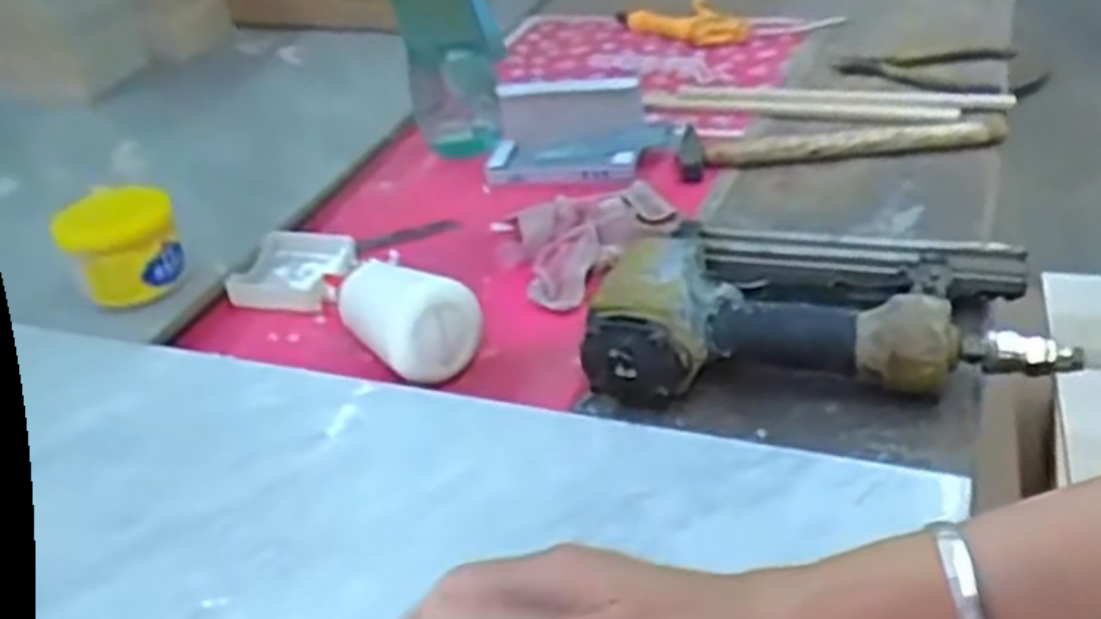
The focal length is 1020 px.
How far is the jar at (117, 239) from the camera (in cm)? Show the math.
Endpoints: (57, 246), (183, 247)
Actual size: about 8.9 cm
Size in the image = sqrt((183 - 57)^2 + (247 - 246)^2) = 126 px
Distance from the camera = focal length * actual size / size in the image = 1020 * 8.9 / 126 = 72.0 cm
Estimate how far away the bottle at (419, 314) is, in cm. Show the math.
Endpoints: (340, 317), (483, 317)
Actual size: about 9.1 cm
Size in the image = 483 - 340 = 143 px
Distance from the camera = focal length * actual size / size in the image = 1020 * 9.1 / 143 = 64.9 cm
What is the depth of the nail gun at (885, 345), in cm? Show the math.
Endpoints: (587, 379), (1083, 351)
Actual size: about 29.2 cm
Size in the image = sqrt((1083 - 587)^2 + (379 - 351)^2) = 497 px
Distance from the camera = focal length * actual size / size in the image = 1020 * 29.2 / 497 = 59.9 cm
